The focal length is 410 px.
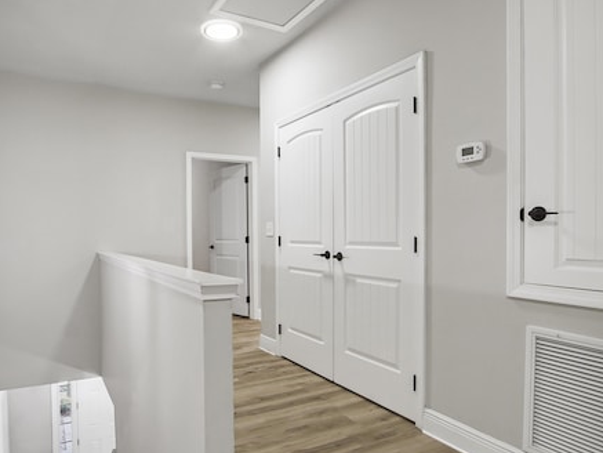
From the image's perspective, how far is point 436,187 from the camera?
88.9 inches

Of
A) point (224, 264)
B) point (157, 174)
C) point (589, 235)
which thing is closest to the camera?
point (589, 235)

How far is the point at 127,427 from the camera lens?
2.83 meters

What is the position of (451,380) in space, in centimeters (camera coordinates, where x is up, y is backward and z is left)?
(-77, -217, -75)

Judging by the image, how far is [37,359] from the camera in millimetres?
3935

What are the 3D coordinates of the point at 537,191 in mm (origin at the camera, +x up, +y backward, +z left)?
(148, -1830, -975)

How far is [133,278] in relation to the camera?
9.07ft

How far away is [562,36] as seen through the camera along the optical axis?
1748 mm

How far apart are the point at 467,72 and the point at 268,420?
2.16 meters

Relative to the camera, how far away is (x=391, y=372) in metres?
2.52

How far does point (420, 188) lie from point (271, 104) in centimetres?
187

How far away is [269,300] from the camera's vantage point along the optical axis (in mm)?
3658

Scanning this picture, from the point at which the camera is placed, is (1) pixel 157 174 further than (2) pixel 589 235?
Yes

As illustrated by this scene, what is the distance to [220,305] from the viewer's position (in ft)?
5.04

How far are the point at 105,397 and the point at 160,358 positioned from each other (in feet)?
16.4

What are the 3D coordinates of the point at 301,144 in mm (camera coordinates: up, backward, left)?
(653, -3281, 11)

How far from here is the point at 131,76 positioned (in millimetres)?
4006

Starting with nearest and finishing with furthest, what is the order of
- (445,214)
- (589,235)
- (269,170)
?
(589,235)
(445,214)
(269,170)

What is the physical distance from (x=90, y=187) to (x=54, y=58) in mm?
1294

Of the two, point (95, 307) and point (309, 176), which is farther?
point (95, 307)

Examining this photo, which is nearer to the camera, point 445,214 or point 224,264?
point 445,214

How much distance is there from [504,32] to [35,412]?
25.2 feet

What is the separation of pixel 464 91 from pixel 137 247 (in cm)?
364
